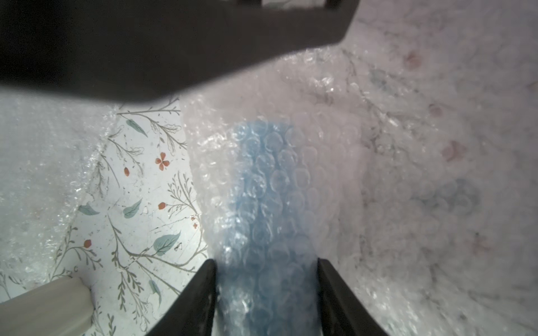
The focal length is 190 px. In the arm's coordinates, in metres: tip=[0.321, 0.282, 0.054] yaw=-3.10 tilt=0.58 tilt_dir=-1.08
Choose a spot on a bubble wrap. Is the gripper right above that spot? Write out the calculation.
Bubble wrap: pixel (53, 130)
Spot straight below the gripper: (284, 243)
Error right in the image: about -0.255 m
Error up in the image: about 0.090 m
Image right, in the arm's axes = (cos(yaw), sin(yaw)) = (cos(-3.10), sin(-3.10)) = (-0.999, -0.042)
Image up, in the arm's axes = (-sin(yaw), cos(yaw)) = (0.042, -0.999)
Move = error right * image right + error up * image up = -0.255 * (-0.999, -0.042) + 0.090 * (0.042, -0.999) = (0.259, -0.079) m
New position = tip + move = (0.321, 0.282) + (0.259, -0.079) = (0.580, 0.203) m
Length of the move = sqrt(0.259^2 + (-0.079)^2) = 0.271 m
Lined up (within 0.02 m)? 0.271 >= 0.02, so no
